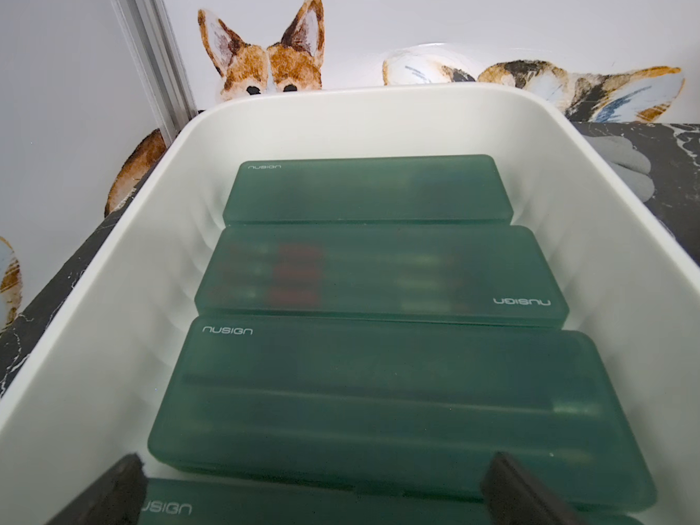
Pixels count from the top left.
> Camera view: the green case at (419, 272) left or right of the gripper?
right
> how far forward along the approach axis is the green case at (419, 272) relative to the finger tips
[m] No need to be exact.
0.11
